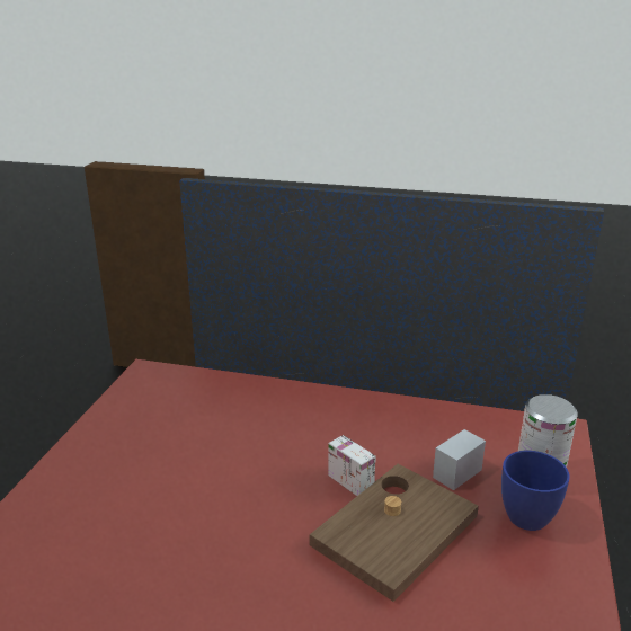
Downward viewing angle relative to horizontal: 27°
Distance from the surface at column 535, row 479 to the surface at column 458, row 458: 4.1 inches
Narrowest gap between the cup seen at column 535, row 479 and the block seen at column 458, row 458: 2.2 inches
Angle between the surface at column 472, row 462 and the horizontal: 90°
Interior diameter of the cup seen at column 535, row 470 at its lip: 3.0 inches
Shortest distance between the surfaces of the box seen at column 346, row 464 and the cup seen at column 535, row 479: 6.4 inches
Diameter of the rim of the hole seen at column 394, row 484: 1.5 inches
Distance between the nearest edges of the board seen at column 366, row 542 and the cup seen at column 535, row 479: 1.2 inches
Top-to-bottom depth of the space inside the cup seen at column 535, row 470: 2.7 inches
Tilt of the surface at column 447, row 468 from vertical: 0°
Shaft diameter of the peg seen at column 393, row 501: 0.8 inches
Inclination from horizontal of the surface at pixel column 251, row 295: 90°
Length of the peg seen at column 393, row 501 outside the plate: 0.6 inches
